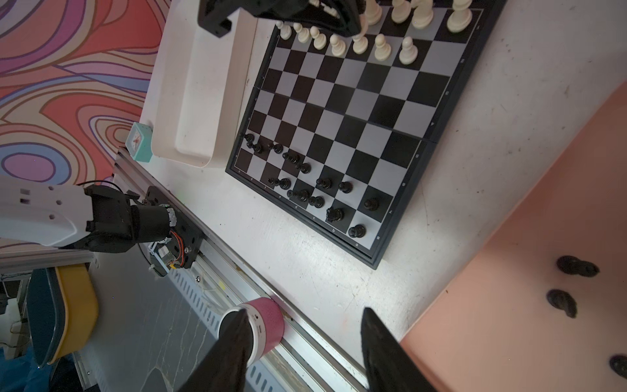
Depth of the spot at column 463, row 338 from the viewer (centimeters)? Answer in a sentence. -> From the lens, the spot at column 463, row 338 is about 19.4 centimeters away.
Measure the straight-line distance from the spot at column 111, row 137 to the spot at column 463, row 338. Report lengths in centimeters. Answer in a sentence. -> The spot at column 463, row 338 lies at a distance from the spot at column 111, row 137 of about 77.4 centimeters.
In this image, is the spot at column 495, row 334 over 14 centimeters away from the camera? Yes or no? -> yes
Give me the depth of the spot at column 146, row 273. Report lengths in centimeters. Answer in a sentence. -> The depth of the spot at column 146, row 273 is 46.6 centimeters.
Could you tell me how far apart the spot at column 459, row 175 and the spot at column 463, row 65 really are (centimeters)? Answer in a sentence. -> The spot at column 459, row 175 and the spot at column 463, row 65 are 9.0 centimeters apart.
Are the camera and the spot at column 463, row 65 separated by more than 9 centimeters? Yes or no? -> yes
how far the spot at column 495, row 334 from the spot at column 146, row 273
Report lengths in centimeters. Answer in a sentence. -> Between the spot at column 495, row 334 and the spot at column 146, row 273, the distance is 56.9 centimeters.
